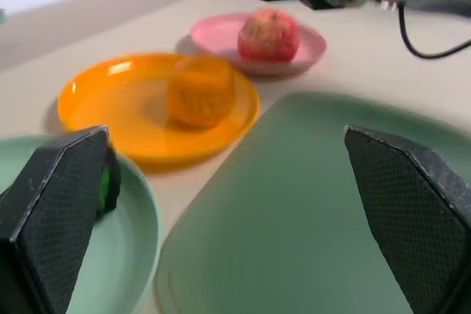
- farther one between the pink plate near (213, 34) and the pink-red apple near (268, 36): The pink plate
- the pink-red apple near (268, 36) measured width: 7.5 centimeters
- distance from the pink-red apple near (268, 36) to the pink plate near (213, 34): 13.3 centimeters
